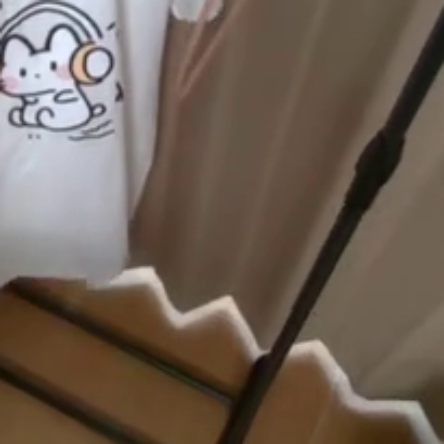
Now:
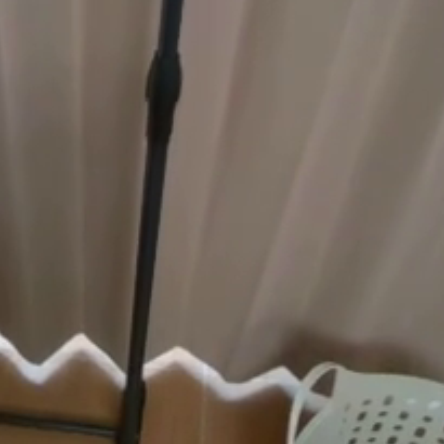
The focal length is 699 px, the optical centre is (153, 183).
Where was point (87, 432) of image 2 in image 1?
[208, 392]
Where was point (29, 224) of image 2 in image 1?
[210, 198]
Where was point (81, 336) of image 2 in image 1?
[228, 299]
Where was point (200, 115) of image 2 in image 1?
[414, 158]
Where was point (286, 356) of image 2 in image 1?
[425, 395]
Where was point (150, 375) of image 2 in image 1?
[283, 357]
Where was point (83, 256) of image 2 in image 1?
[253, 237]
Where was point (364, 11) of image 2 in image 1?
out of view
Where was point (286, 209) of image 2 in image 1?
out of view
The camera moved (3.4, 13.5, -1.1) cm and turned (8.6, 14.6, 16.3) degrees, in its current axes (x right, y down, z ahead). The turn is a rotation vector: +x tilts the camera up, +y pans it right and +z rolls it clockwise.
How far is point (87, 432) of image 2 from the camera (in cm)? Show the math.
Match in image 1: (208, 392)
Lens distortion: small
With the camera's turn undone = (208, 392) rotated by (-8.6, -14.6, -16.3) degrees = (105, 512)
Shift in y = 512 - 432 = 80 px
Pixels from centre = 512 - 183 = 329 px
Depth = (focal length * move down - pixels from centre * move ahead) / shift = (699 * 13.5 - 329 * (-1.1)) / 80 = (9436.5 - (-361.9)) / 80 = 9798.4 / 80 = 122.5 cm
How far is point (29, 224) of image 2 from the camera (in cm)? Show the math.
Match in image 1: (210, 198)
Lens distortion: small
With the camera's turn undone = (210, 198) rotated by (-8.6, -14.6, -16.3) degrees = (49, 313)
Shift in y = 313 - 224 = 89 px
Pixels from centre = 313 - 183 = 130 px
Depth = (focal length * move down - pixels from centre * move ahead) / shift = (699 * 13.5 - 130 * (-1.1)) / 89 = (9436.5 - (-143)) / 89 = 9579.5 / 89 = 107.6 cm
